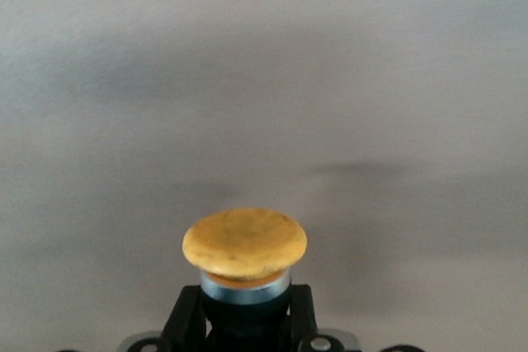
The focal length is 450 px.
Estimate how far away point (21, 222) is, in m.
0.23
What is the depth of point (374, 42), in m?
0.18
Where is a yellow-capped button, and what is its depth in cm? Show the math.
Pixel: (246, 241)
Edges: (182, 247), (307, 247)
Apparent size = 307 - 182 = 125 px
True size ≈ 3.7 cm
Distance from the camera = focal length · true size / apparent size = 450 · 3.7 / 125 = 13.3 cm
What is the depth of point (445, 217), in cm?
20.0
